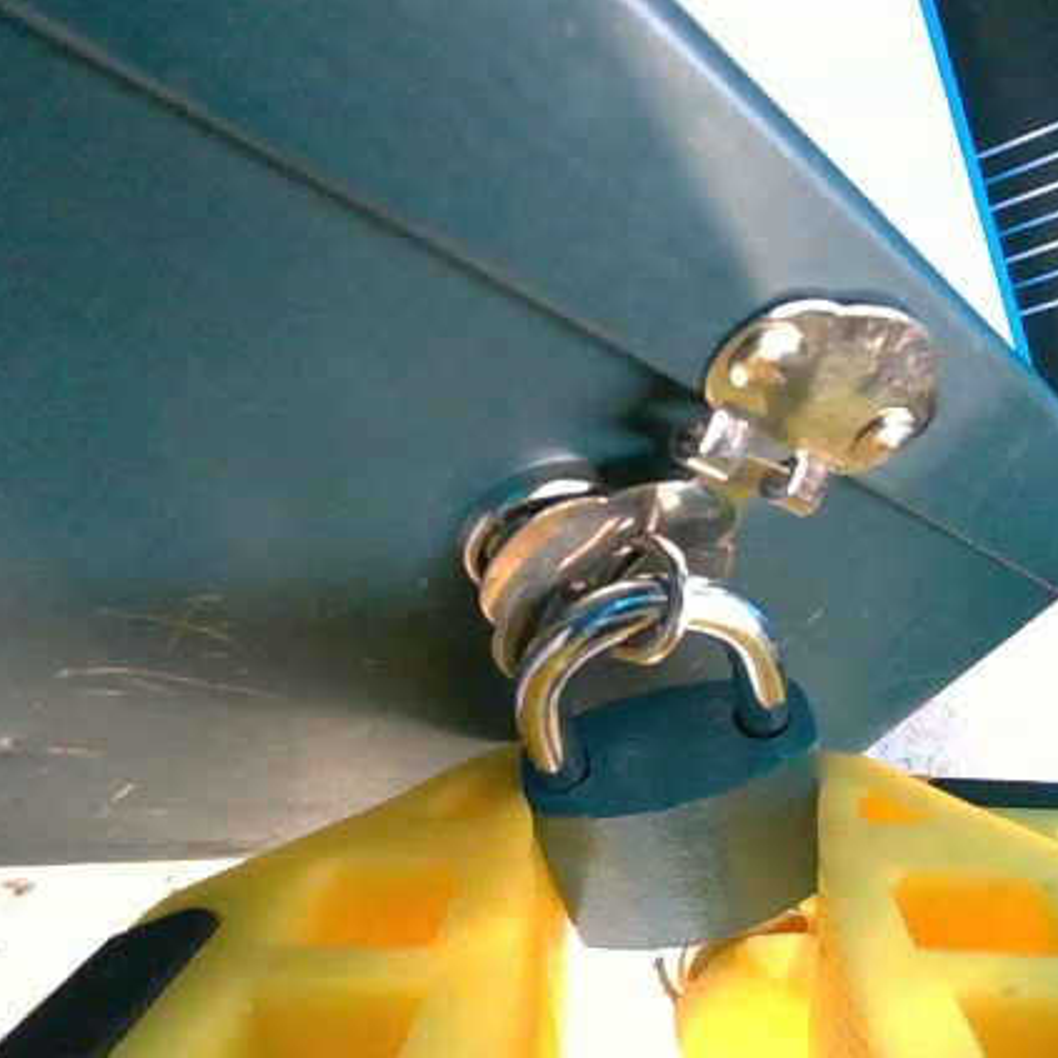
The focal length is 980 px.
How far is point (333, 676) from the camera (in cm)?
8.6
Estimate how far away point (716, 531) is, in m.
0.08
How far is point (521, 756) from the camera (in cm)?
8.2
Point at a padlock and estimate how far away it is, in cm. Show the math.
Pixel: (676, 794)
Opposite edges: (522, 773), (817, 748)
Span in the image = √((817 - 522)² + (773 - 748)²) = 296 px
True span ≈ 2.4 cm
Depth = focal length × true span / span in the image = 980 × 2.4 / 296 = 7.9 cm
